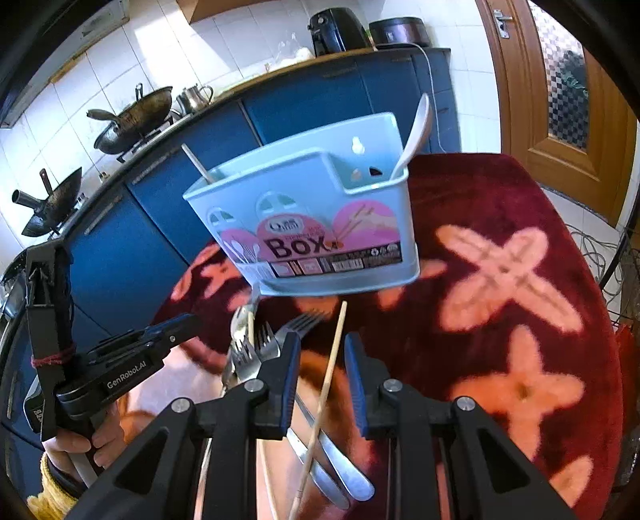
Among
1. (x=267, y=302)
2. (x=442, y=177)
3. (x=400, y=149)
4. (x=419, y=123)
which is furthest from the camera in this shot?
(x=442, y=177)

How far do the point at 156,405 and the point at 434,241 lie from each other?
1.187 ft

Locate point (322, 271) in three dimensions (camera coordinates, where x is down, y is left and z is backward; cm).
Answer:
(-0.5, -0.2, -22.4)

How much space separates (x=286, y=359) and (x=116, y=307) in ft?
2.53

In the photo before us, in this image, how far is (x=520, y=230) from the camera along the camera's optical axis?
20.4cm

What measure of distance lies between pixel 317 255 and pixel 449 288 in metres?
0.12

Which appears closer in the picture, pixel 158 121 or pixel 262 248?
pixel 262 248

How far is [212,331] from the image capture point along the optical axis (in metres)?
0.26

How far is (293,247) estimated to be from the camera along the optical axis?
0.21m

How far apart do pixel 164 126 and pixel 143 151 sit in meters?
0.31

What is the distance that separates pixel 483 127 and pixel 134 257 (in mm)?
1783

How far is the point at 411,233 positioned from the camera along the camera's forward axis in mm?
187

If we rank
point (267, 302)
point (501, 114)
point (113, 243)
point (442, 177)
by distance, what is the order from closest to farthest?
point (267, 302)
point (442, 177)
point (113, 243)
point (501, 114)

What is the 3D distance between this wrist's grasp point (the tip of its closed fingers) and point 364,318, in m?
0.08

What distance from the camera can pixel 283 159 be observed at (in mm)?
147

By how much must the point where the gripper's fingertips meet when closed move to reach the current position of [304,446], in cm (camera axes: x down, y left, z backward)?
(8.4, 1.3, -1.6)

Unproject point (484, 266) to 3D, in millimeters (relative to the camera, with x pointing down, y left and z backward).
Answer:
(-11, -155, -195)

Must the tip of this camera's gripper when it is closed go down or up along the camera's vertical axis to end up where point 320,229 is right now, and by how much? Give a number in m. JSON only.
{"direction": "up", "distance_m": 0.073}

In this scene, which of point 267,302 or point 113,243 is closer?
point 267,302

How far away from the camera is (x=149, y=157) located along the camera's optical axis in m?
0.46

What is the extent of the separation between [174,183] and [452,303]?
668 mm

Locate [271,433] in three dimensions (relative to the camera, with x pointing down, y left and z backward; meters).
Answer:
(0.048, 0.015, -0.064)

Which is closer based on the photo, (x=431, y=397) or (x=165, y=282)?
(x=431, y=397)

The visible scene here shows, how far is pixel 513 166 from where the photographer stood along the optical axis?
11.15 inches

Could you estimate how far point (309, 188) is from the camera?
161mm

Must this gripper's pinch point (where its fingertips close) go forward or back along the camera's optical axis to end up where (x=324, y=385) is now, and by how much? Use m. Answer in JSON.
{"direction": "forward", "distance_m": 0.043}

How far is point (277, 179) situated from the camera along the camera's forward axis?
159mm
